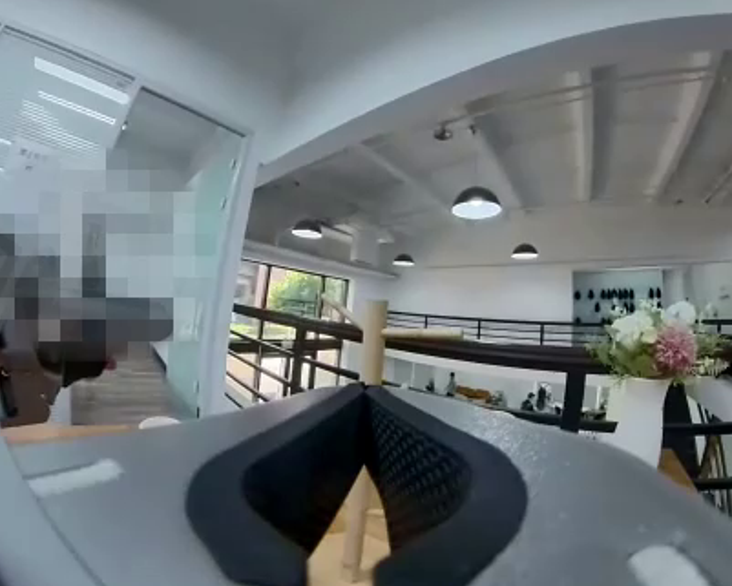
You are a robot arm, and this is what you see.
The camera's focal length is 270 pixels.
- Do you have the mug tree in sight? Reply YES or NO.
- YES.
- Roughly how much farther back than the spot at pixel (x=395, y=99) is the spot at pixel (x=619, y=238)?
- Approximately 3.22 m.
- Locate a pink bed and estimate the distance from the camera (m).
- Not visible.
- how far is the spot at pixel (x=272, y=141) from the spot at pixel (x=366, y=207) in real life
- Approximately 4.10 m.
